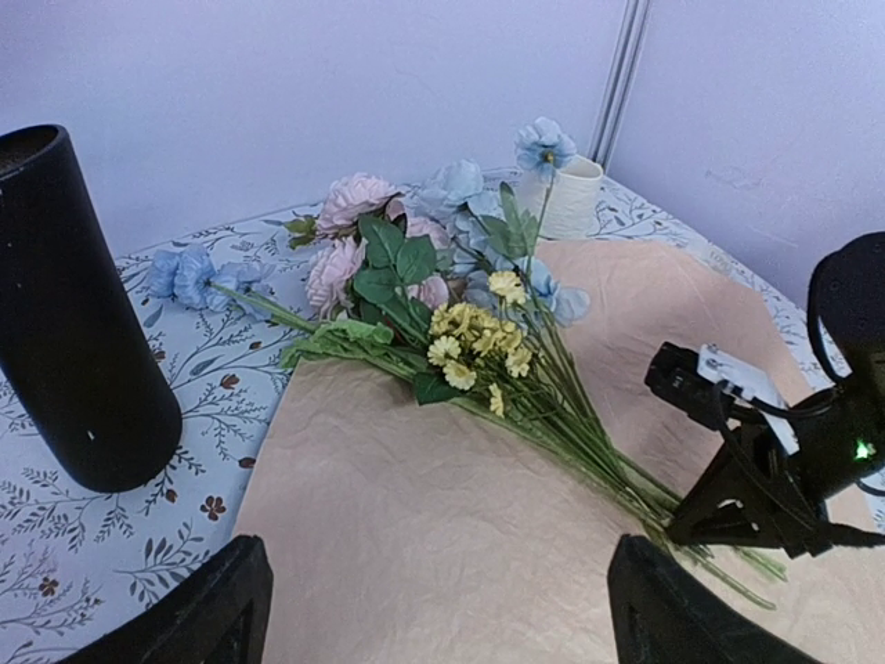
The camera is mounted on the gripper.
Cropping slivers off the image's upper edge, which object is lost sooner, the green leaf near <385, 238> or the black vase near <80, 370>? the green leaf
Would an on-camera flash light the black vase near <80, 370> less strongly than the pale blue bloom near <545, 148>? no
Which side edge of the image is the black vase near <80, 370> not nearer to than the pale blue bloom near <545, 148>, right or left? right
If this photo were rotated 180 degrees, which would then sit nearer the top edge, the black vase near <80, 370> or the green leaf near <385, 238>? the black vase
Which way in the image should the black vase near <80, 370> be dragged so it ends up nearer the green leaf near <385, 238>, right or left? right
If an editor dragged the two together until they overlapped, respecting occlusion by depth, which of the black vase near <80, 370> or the green leaf near <385, 238> would stay fully visible? the black vase
